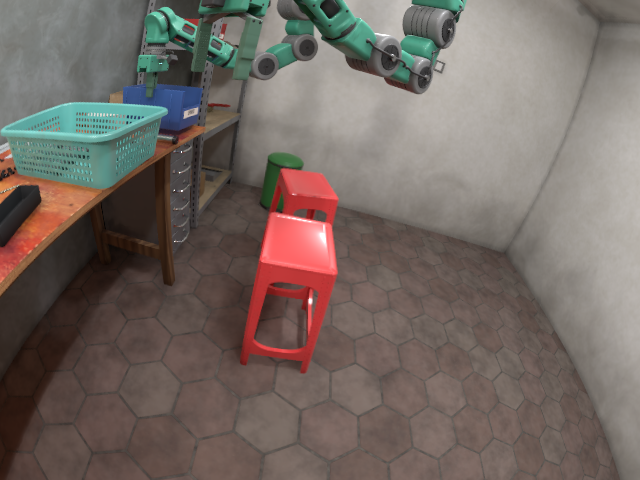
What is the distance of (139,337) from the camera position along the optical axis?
0.920 m

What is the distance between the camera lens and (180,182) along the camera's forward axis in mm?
1231

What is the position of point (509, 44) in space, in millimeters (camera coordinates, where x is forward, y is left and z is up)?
(1446, -1424, 1469)

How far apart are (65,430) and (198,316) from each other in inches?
28.95

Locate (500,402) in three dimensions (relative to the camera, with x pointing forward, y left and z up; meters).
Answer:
(1.041, -0.885, -0.797)

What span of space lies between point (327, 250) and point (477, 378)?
1.047 m

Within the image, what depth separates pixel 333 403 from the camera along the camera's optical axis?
0.937 m

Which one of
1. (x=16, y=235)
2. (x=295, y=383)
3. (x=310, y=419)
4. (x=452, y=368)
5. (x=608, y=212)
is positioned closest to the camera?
(x=16, y=235)

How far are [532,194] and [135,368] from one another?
10.101ft

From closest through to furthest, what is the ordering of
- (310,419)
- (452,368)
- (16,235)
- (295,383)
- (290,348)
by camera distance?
(16,235), (310,419), (295,383), (290,348), (452,368)

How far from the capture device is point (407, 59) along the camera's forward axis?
56.3 cm

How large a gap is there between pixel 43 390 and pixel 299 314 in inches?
45.40

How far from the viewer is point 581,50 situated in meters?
1.302

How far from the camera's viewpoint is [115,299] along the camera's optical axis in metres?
1.013

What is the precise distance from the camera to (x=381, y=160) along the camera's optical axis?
2061 mm

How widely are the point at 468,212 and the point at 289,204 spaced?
1817mm

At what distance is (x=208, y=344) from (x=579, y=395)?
2.200 metres

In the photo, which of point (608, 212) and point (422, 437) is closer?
point (422, 437)

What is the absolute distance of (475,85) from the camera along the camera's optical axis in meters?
1.674

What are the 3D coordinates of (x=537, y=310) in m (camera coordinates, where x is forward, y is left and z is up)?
(1.778, -1.750, -0.567)

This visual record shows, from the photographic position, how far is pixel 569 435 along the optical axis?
0.855 meters

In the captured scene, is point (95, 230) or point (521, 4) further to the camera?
point (521, 4)

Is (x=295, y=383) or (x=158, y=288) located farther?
(x=158, y=288)
